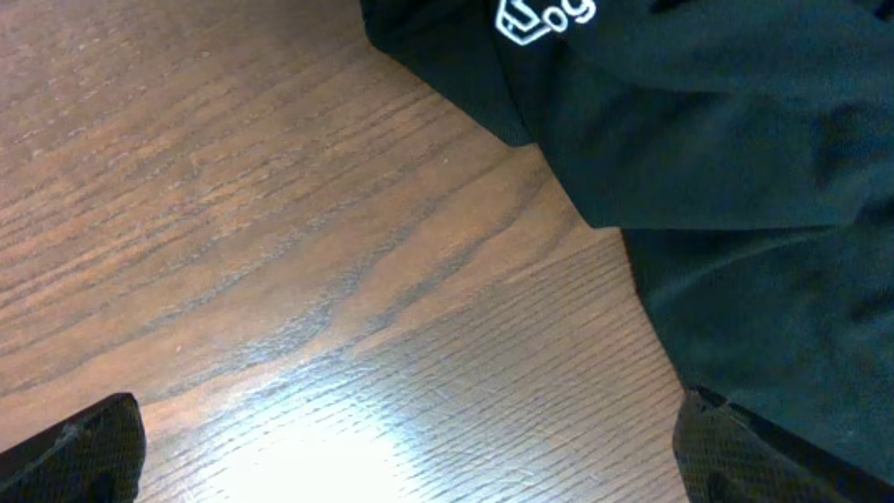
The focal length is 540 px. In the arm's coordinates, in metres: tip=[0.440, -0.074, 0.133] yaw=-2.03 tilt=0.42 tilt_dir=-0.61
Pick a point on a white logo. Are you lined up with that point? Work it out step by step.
White logo: pixel (521, 24)
Where the gripper would land: (382, 313)
Offset right in the picture ≈ 0.049 m
Offset up in the picture ≈ 0.113 m
Picture right, in the arm's axes = (cos(yaw), sin(yaw)) = (cos(-2.03), sin(-2.03)) = (-0.443, -0.896)
Picture up, in the arm's axes = (-sin(yaw), cos(yaw)) = (0.896, -0.443)
Move = offset right × picture right + offset up × picture up = 0.049 × (-0.443, -0.896) + 0.113 × (0.896, -0.443) = (0.080, -0.094) m
Target = tip + move = (0.440, -0.074) + (0.080, -0.094) = (0.520, -0.168) m
Distance to move = √(0.080² + (-0.094)²) = 0.123 m
Lined up (within 0.02 m)? 0.123 ≥ 0.02, so no
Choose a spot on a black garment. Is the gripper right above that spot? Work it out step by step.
Black garment: pixel (730, 107)
Where the gripper would land: (382, 313)
Offset right in the picture ≈ 0.131 m
Offset up in the picture ≈ 0.085 m
Picture right, in the arm's axes = (cos(yaw), sin(yaw)) = (cos(-2.03), sin(-2.03)) = (-0.443, -0.896)
Picture up, in the arm's axes = (-sin(yaw), cos(yaw)) = (0.896, -0.443)
Move = offset right × picture right + offset up × picture up = 0.131 × (-0.443, -0.896) + 0.085 × (0.896, -0.443) = (0.018, -0.155) m
Target = tip + move = (0.440, -0.074) + (0.018, -0.155) = (0.458, -0.229) m
Distance to move = √(0.018² + (-0.155)²) = 0.156 m
Lined up (within 0.02 m)? 0.156 ≥ 0.02, so no
